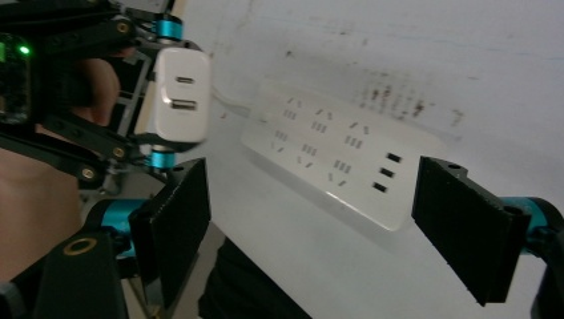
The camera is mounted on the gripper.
Operator: So which is further, the spot at pixel (482, 279) or the power strip @ (333, 160)?
Robot: the power strip @ (333, 160)
Operator: What's the range from the camera to the spot at pixel (325, 262)? [mm]
Robot: 304 mm
Operator: distance from camera to the spot at pixel (161, 222)? [mm]
Robot: 71 mm
Operator: For this image, determine the depth of the spot at pixel (237, 103). [mm]
Robot: 417 mm
Operator: Of the two, the spot at pixel (153, 295) and the spot at pixel (495, 15), which is closest to the camera?
Robot: the spot at pixel (153, 295)
